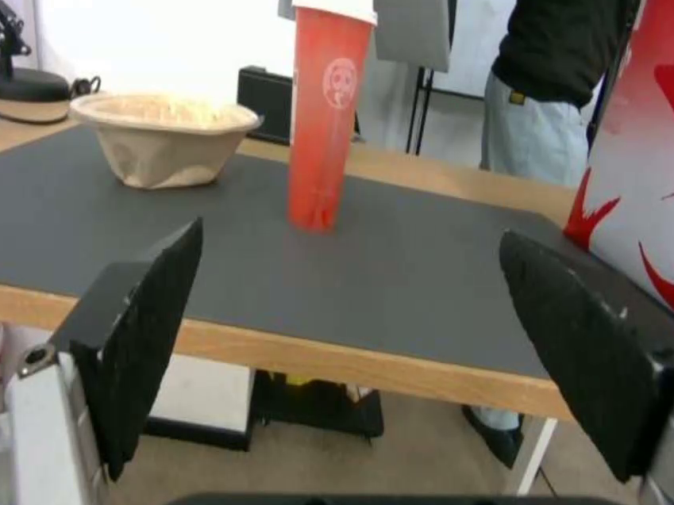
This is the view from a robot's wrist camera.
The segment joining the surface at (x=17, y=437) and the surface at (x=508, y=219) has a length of 65.2 centimetres.
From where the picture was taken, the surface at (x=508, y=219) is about 62.3 centimetres away.
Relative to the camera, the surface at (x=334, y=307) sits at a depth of 32.8 centimetres.
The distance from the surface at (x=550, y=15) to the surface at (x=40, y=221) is 141.8 centimetres.
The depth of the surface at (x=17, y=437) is 5.9 centimetres.
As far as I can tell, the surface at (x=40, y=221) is 34.1 centimetres from the camera.
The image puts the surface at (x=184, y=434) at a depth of 116.9 centimetres.
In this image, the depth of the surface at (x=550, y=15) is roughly 124.1 centimetres.
